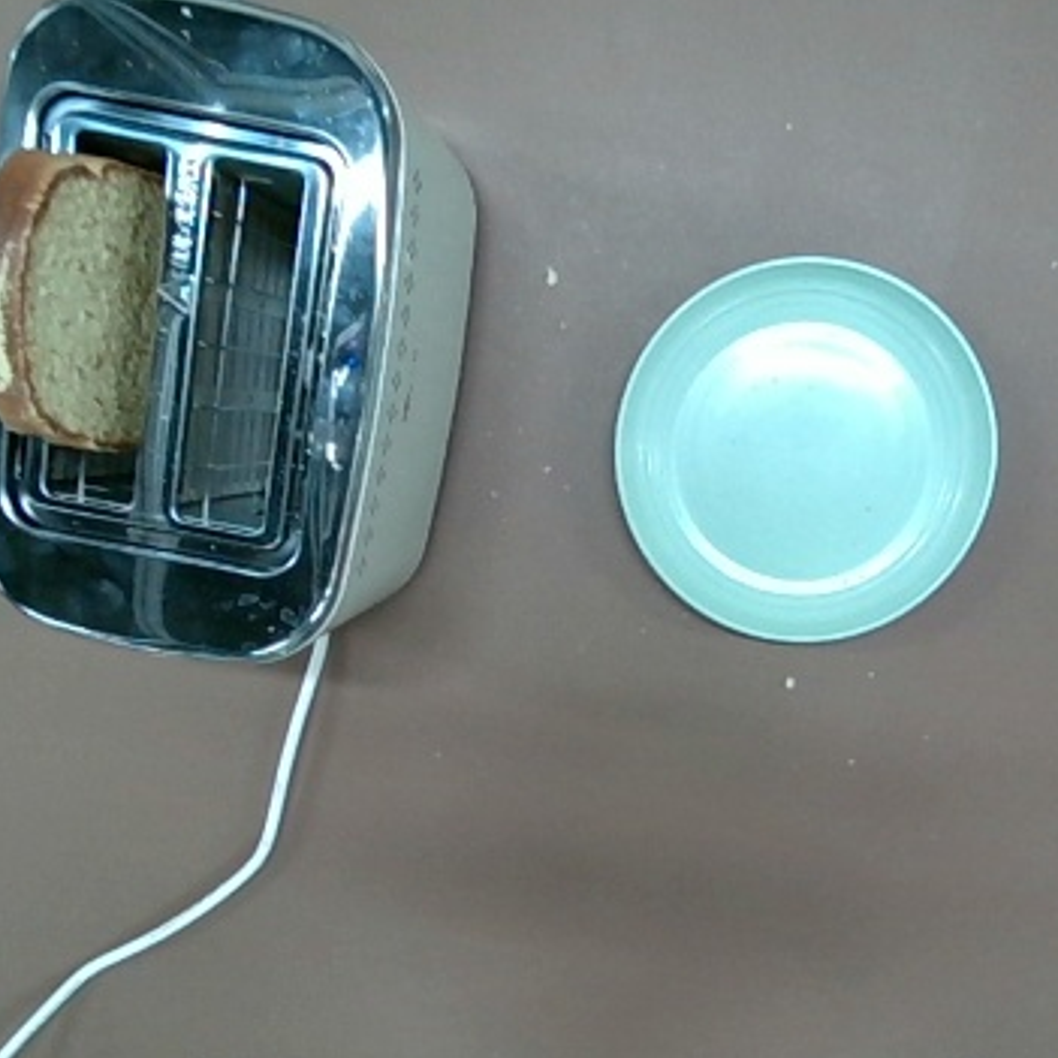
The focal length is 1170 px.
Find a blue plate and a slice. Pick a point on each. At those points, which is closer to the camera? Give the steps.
Blue plate: at (806, 426), depth ≈ 61.7 cm
Slice: at (76, 224), depth ≈ 41.2 cm
Comparison: 41.2 < 61.7
Answer: slice
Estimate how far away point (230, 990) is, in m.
0.691
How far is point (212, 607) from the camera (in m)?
0.462
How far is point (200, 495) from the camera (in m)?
0.461
